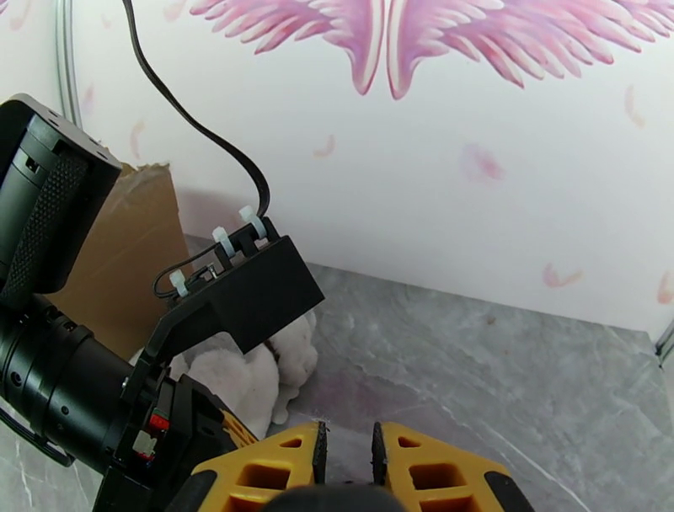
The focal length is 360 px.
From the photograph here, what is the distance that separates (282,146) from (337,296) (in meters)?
0.219

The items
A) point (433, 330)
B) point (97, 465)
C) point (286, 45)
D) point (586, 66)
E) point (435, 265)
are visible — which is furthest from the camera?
point (435, 265)

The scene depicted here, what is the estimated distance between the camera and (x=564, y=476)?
0.910 ft

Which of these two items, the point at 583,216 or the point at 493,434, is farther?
the point at 583,216

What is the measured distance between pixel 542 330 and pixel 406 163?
31.2cm

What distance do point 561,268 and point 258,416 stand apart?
0.433 meters

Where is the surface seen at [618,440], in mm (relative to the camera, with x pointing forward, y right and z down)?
(299, 353, 236)

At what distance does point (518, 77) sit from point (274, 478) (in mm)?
413

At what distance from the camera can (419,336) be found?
0.447 metres

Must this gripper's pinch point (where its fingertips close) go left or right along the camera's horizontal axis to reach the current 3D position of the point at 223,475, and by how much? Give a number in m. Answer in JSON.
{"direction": "left", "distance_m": 0.028}

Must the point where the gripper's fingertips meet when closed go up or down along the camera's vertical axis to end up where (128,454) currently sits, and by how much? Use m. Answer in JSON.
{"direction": "down", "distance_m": 0.017}

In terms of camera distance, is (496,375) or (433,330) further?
(433,330)

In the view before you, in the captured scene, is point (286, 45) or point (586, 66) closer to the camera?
point (586, 66)

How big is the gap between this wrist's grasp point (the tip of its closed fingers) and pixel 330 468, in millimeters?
266

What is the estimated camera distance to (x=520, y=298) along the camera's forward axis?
48.3cm

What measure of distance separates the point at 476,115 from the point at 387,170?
0.131m

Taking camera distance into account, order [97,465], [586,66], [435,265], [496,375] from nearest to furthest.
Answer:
1. [97,465]
2. [586,66]
3. [496,375]
4. [435,265]

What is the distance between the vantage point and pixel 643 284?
15.85 inches

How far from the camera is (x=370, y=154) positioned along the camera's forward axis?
1.403ft

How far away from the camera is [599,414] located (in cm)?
33.6

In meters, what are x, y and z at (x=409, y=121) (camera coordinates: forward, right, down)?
(0.390, 0.072, -0.160)

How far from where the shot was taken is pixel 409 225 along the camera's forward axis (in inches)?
18.47

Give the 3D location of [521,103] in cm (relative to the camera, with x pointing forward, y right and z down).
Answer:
(33.7, 19.7, -17.6)

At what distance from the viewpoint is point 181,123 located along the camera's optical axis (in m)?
0.466

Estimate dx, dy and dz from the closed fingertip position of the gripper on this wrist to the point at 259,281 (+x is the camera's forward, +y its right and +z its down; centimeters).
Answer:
(4.1, -3.5, -4.0)

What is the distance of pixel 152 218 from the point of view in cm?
30.8

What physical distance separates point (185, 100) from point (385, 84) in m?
0.292
